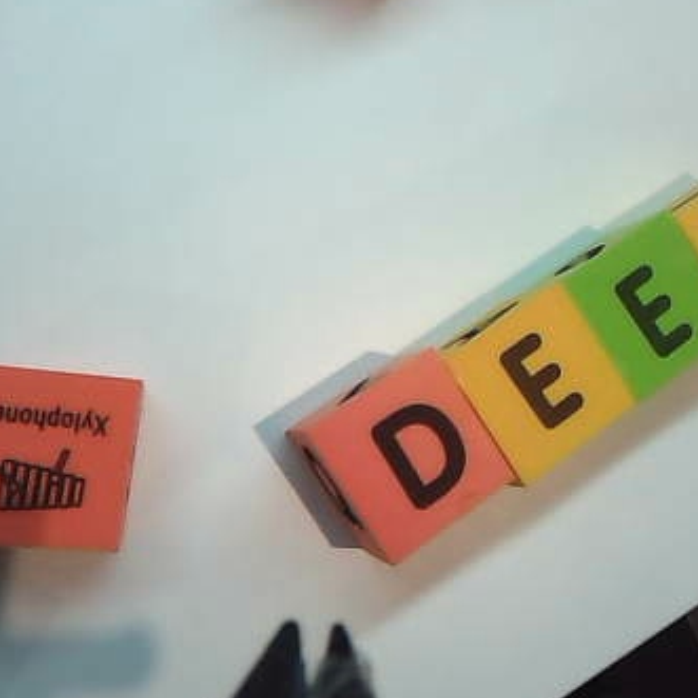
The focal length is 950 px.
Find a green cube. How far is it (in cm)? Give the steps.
Location: (650, 298)
Edge pixels: (614, 241), (690, 363)
Size in the image = √((690 − 614)² + (363 − 241)²) = 144 px
Real size ≈ 5.0 cm
Depth = focal length × real size ÷ size in the image = 950 × 5.0 ÷ 144 = 33.0 cm
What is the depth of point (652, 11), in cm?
40.8
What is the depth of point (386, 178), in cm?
36.9
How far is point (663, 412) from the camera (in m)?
0.383
